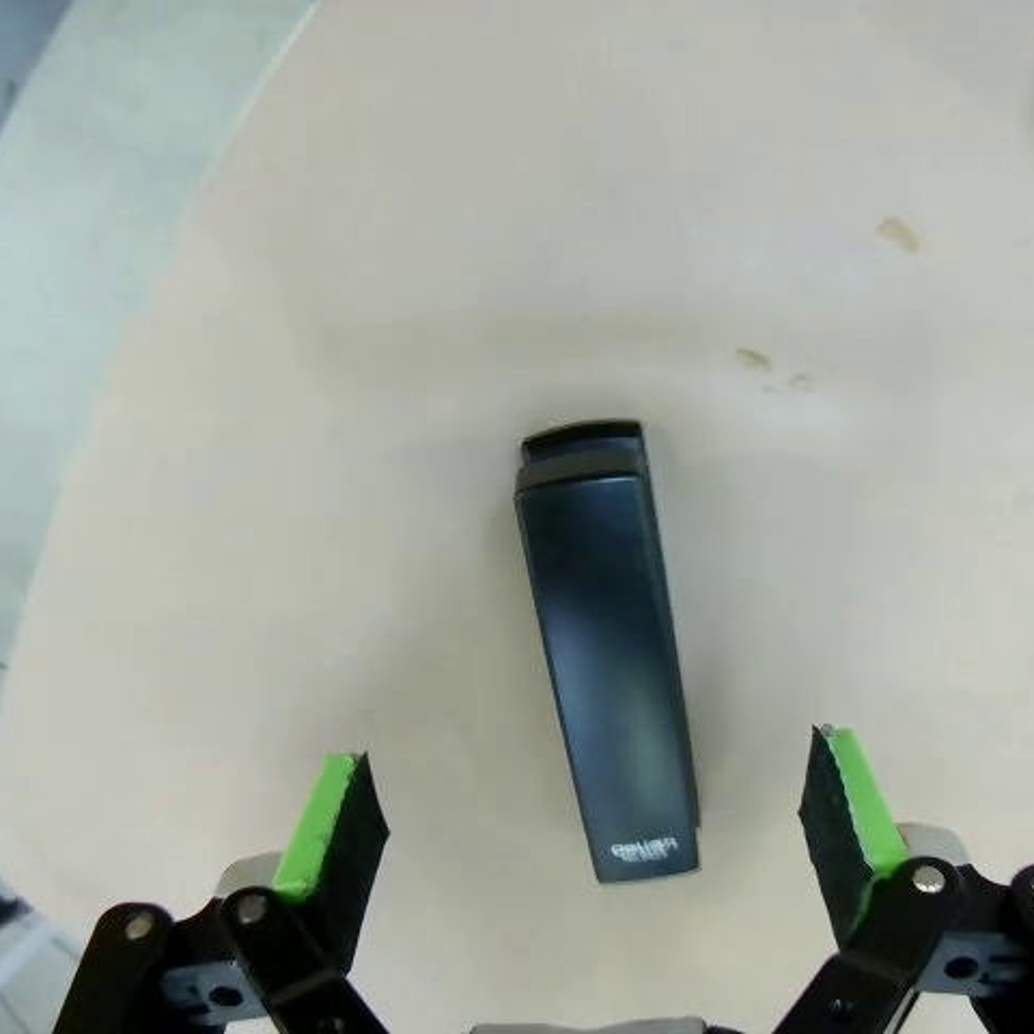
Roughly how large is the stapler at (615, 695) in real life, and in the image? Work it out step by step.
Real span ≈ 12.0 cm
Edge pixels: (572, 425), (645, 880)
Apparent span = √((645 - 572)² + (880 - 425)²) = 461 px
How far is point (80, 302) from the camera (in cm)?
109.3
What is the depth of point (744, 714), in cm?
21.3
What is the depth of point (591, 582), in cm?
15.8
